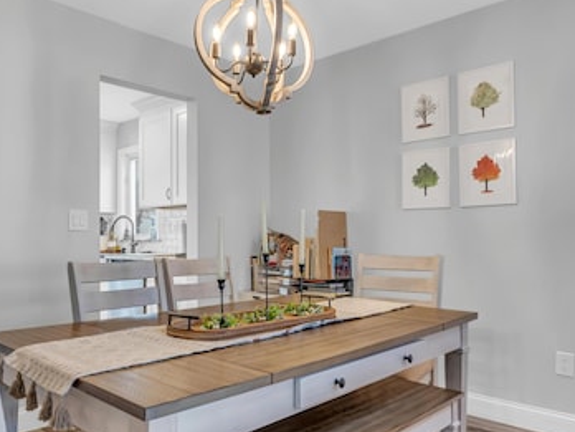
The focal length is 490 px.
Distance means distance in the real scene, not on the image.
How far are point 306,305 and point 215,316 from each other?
46 cm

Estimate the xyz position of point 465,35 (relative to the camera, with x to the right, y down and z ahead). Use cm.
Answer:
(103, -108, 327)

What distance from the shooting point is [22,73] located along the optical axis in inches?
98.2

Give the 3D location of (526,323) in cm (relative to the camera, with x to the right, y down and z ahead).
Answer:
(129, 61, 300)

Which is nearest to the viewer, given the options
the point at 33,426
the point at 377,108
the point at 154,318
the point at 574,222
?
the point at 154,318

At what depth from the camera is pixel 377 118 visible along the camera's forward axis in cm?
358

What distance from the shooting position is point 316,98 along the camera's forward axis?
3886 mm

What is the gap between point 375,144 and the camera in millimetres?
3579

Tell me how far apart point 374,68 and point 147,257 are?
2.57m

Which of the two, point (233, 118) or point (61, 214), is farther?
point (233, 118)

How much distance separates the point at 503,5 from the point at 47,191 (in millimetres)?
2820

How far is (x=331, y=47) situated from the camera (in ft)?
12.1

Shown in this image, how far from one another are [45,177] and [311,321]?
1.76 m

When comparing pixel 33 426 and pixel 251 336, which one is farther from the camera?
pixel 33 426

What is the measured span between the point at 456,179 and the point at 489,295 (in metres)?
0.72

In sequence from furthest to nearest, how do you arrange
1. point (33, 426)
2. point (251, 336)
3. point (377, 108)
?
1. point (377, 108)
2. point (33, 426)
3. point (251, 336)

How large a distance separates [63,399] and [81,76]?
7.28 ft

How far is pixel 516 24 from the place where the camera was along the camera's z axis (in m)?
3.10

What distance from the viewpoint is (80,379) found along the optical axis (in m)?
1.01

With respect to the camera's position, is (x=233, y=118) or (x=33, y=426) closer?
(x=33, y=426)

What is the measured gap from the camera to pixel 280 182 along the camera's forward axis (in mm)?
4064

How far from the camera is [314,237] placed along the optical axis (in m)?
3.55

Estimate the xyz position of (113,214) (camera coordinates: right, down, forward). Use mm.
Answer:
(-2179, -20, 5815)
